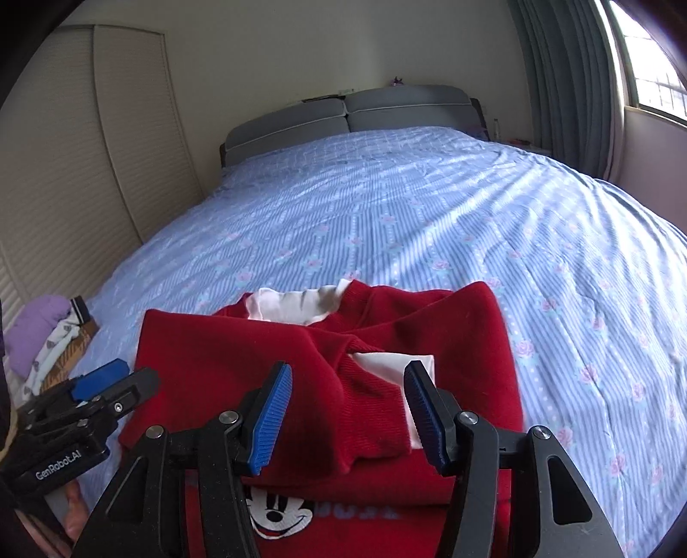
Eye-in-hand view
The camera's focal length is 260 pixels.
1. Tell me how far it is between pixel <485, 133> and pixel <265, 326>. I need it in millimetres. A rough figure will do.
1922 mm
2. Tell me how far it is between pixel <538, 126> and pixel <407, 141>. I need it in millimetres. A rough figure will do.
1410 mm
3. Is pixel <422, 217> at less than 900 mm from the camera?
Yes
4. How far does the camera sit from pixel <265, 326>? I need it in millimetres. A rough figure will do.
206 mm
5. Range to pixel <485, 133>? I need it in millimetres. A rough figure will do.
1385 mm
6. Would you say pixel <410, 504> is behind pixel <332, 269>, depth-wise, from the camera's view?
No
